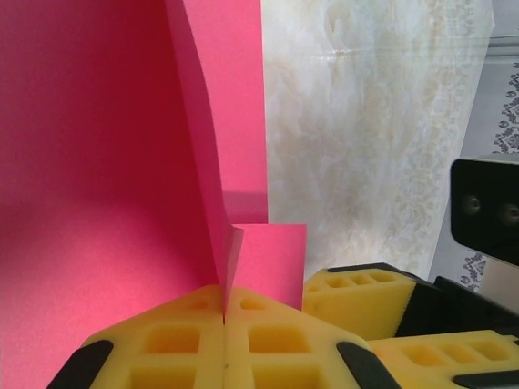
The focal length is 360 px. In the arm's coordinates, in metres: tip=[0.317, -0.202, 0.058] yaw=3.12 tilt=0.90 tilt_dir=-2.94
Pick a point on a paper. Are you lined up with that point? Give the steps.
Paper: at (101, 180)
Where the gripper would land if lowered vertically: (129, 254)
Offset right in the picture ≈ -0.007 m
Offset up in the picture ≈ 0.027 m
Picture right, in the arm's axes = (cos(yaw), sin(yaw)) = (cos(3.12), sin(3.12)) = (-1.000, 0.022)
Picture up, in the arm's axes = (-sin(yaw), cos(yaw)) = (-0.022, -1.000)
Move = offset right * picture right + offset up * picture up = -0.007 * (-1.000, 0.022) + 0.027 * (-0.022, -1.000) = (0.006, -0.027) m
Target = tip + move = (0.317, -0.202) + (0.006, -0.027) = (0.323, -0.229) m
Distance to move = sqrt(0.006^2 + (-0.027)^2) = 0.028 m
Lined up (within 0.02 m)? 0.028 >= 0.02, so no
